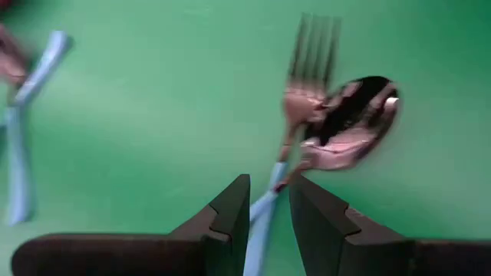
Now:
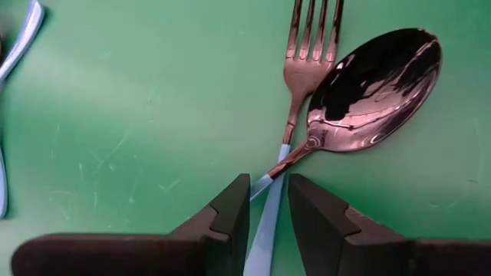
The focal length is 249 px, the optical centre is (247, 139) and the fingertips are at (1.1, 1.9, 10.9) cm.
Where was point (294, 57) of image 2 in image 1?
[290, 92]
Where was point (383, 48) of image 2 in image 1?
[358, 91]
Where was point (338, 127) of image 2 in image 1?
[325, 151]
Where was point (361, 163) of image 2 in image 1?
[345, 179]
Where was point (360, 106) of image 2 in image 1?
[341, 134]
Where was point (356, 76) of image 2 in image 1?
[340, 111]
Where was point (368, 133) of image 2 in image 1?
[348, 157]
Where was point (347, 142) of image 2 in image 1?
[333, 162]
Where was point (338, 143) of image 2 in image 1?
[326, 163]
